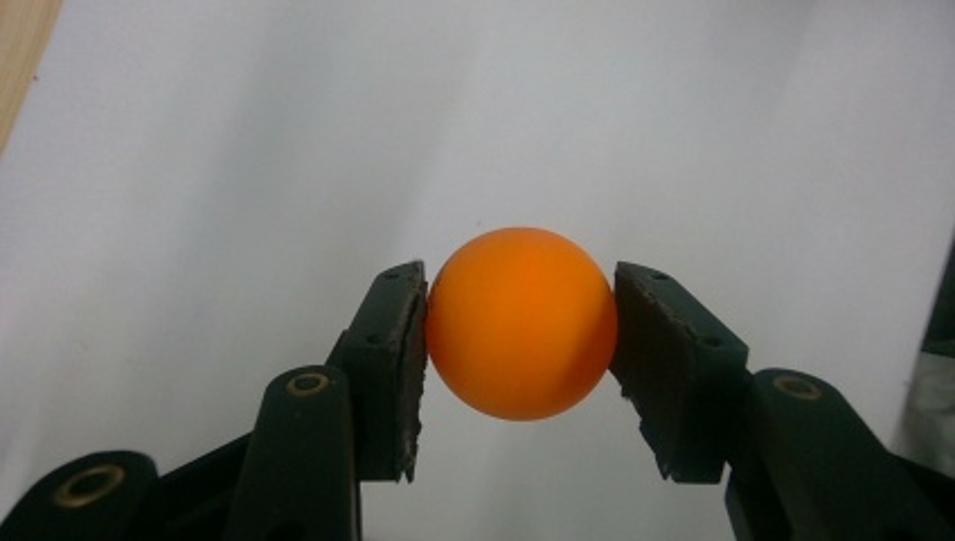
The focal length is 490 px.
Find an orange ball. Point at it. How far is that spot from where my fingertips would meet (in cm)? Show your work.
Where the fingertips would meet: pixel (519, 303), depth ≈ 11.4 cm
Orange ball: pixel (521, 309), depth ≈ 8.1 cm
Ahead = object depth - fingertip depth = 8.1 - 11.4 = -3.3 cm
Right of the fingertips ≈ -0.2 cm
Down from the fingertips ≈ -0.1 cm
Straight-line distance = sqrt(ahead^2 + right^2 + down^2) = sqrt((-3.3)^2 + (-0.2)^2 + (-0.1)^2) = 3.3 cm
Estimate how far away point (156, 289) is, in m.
0.266
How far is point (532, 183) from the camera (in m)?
0.270
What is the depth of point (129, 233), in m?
0.267
